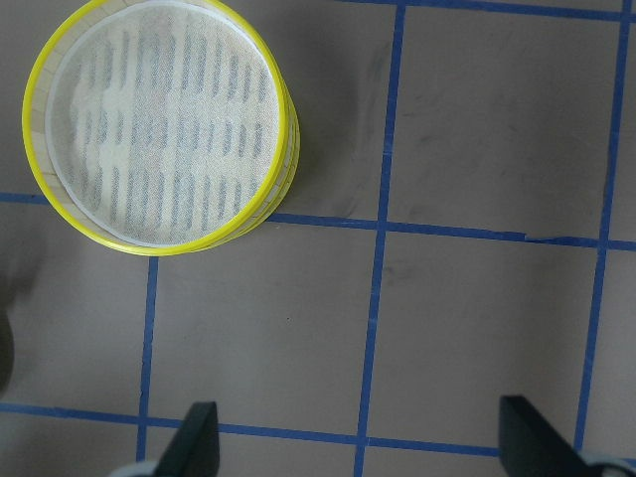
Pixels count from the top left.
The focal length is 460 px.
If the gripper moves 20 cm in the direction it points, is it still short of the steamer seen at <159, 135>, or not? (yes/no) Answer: yes
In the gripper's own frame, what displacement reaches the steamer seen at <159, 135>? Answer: 15.6 cm left, 12.6 cm up and 26.2 cm forward
